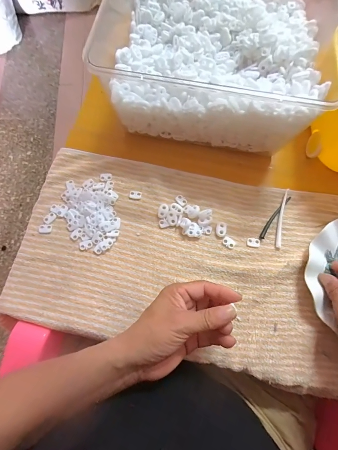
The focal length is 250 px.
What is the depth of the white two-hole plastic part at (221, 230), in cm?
36.8
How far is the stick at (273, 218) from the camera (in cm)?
37.4
